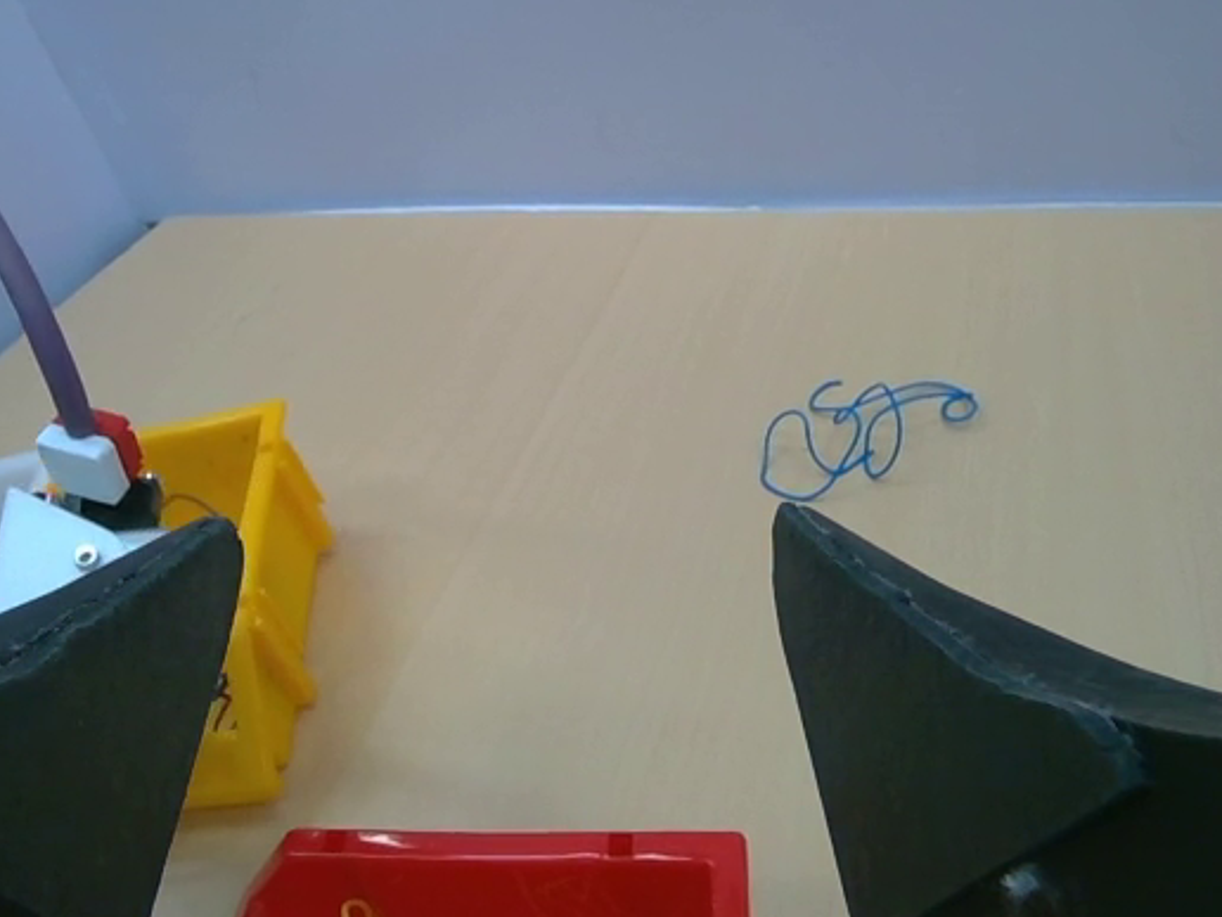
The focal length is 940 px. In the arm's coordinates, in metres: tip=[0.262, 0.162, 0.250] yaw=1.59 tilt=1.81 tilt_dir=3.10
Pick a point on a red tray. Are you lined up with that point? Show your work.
Red tray: pixel (460, 903)
Where the gripper would land if lowered vertically: below the image
Error right in the image ≈ -0.065 m
Error up in the image ≈ 0.035 m
Image right, in the arm's axes = (cos(yaw), sin(yaw)) = (cos(1.59), sin(1.59)) = (-0.019, 1.000)
Image up, in the arm's axes = (-sin(yaw), cos(yaw)) = (-1.000, -0.019)
Move = error right · image right + error up · image up = -0.065 · (-0.019, 1.000) + 0.035 · (-1.000, -0.019) = (-0.034, -0.066) m
Target = tip + move = (0.262, 0.162) + (-0.034, -0.066) = (0.228, 0.096) m
Length of the move = √((-0.034)² + (-0.066)²) = 0.074 m
Lined up (within 0.02 m)? 0.074 ≥ 0.02, so no
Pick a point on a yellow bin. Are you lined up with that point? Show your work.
Yellow bin: pixel (228, 465)
Where the gripper would land if lowered vertically: below the image
Error right in the image ≈ -0.199 m
Error up in the image ≈ 0.266 m
Image right, in the arm's axes = (cos(yaw), sin(yaw)) = (cos(1.59), sin(1.59)) = (-0.019, 1.000)
Image up, in the arm's axes = (-sin(yaw), cos(yaw)) = (-1.000, -0.019)
Move = error right · image right + error up · image up = -0.199 · (-0.019, 1.000) + 0.266 · (-1.000, -0.019) = (-0.262, -0.204) m
Target = tip + move = (0.262, 0.162) + (-0.262, -0.204) = (0.000, -0.042) m
Length of the move = √((-0.262)² + (-0.204)²) = 0.332 m
Lined up (within 0.02 m)? 0.332 ≥ 0.02, so no
